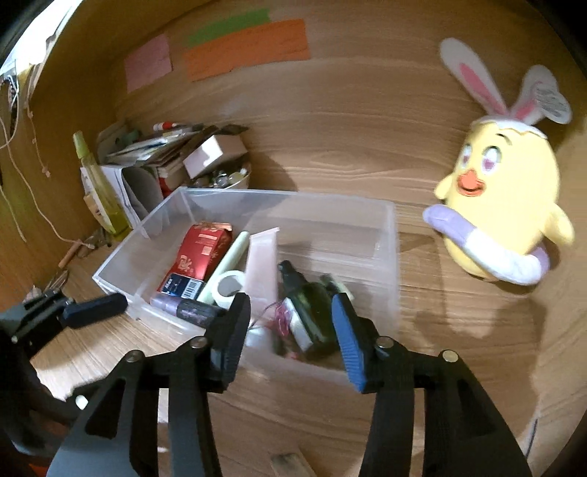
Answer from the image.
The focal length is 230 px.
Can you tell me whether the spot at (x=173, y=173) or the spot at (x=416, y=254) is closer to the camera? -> The spot at (x=416, y=254)
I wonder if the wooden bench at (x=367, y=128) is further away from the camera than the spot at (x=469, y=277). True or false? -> True
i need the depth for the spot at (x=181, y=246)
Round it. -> 10 inches
